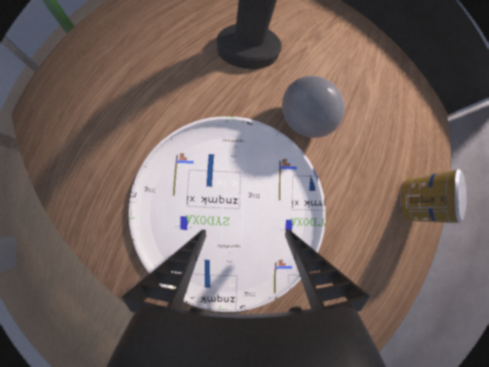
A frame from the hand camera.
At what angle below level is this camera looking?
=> Approx. 82°.
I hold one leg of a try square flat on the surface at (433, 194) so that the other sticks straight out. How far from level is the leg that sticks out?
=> Approx. 0°.
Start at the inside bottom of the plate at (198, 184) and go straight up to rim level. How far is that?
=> Approx. 1.2cm.
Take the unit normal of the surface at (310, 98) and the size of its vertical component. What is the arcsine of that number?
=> Approx. 53°.
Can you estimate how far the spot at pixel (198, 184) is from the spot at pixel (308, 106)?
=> Approx. 12.6cm.
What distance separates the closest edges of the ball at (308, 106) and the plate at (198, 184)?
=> Approx. 1.0cm.
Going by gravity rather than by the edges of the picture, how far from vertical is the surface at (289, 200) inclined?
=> Approx. 90°.
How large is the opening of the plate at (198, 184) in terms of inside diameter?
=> Approx. 19.7cm.
